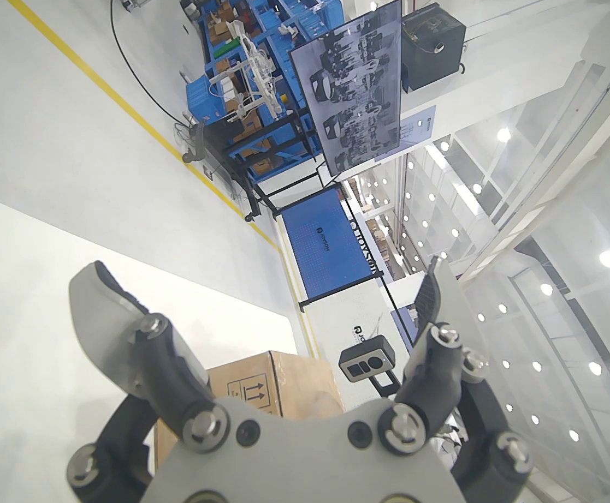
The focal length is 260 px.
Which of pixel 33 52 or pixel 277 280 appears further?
pixel 277 280

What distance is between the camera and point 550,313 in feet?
15.634

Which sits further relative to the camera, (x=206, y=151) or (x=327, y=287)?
(x=327, y=287)

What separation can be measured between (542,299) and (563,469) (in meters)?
3.634

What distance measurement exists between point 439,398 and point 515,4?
5.077 m

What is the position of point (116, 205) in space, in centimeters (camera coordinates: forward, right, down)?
(120.3, -88.7, -21.5)

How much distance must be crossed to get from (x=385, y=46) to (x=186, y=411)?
239.1 centimetres

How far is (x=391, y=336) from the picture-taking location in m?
2.950

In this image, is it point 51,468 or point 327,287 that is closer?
point 51,468

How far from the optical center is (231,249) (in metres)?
2.199

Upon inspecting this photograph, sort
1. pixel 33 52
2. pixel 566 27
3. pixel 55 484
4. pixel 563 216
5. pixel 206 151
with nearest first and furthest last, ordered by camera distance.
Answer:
pixel 55 484 → pixel 33 52 → pixel 206 151 → pixel 566 27 → pixel 563 216

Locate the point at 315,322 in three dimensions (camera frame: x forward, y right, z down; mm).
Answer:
(3274, 136, 889)

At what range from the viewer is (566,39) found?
2.728 metres

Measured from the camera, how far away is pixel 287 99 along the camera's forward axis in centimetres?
310.1

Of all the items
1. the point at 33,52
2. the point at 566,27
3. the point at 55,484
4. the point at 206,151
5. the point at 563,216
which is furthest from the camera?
the point at 563,216

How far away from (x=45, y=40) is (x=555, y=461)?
936.2 centimetres

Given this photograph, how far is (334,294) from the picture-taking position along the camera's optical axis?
333.2 centimetres

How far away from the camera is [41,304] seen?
23.0 cm

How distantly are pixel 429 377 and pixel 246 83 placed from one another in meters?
3.394

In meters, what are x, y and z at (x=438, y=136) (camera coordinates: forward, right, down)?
(3.581, 1.868, -1.619)

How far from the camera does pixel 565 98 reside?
129.03 inches

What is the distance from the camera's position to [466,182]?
16.335ft

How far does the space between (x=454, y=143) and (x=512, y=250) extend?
2571 millimetres
